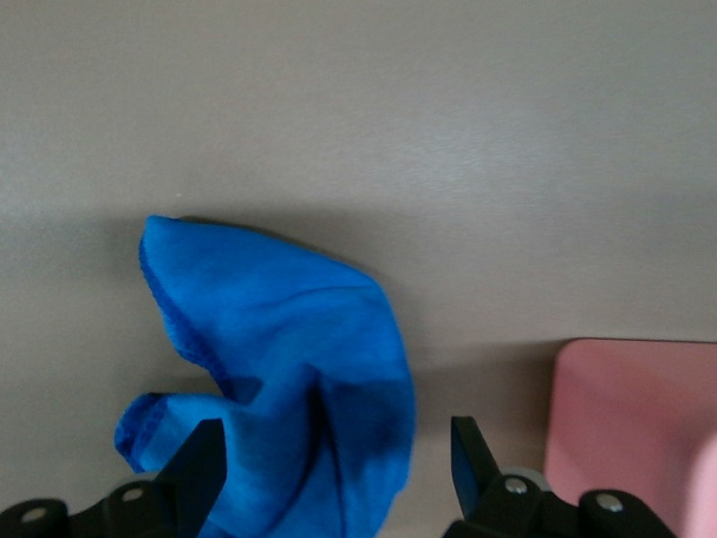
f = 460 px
**Question:** How far do you reckon point (1, 321) is from the cloth at (284, 372)? Tell me briefly.
**Answer:** Best guess: 13.6 cm.

**Question:** How far is point (136, 506) away from point (480, 27)? Tell me briefly.
**Answer:** 20.3 cm

**Question:** Who is nearer to the camera, the cloth at (284, 372) or point (136, 506)? Tell me briefly.
**Answer:** Point (136, 506) is closer.

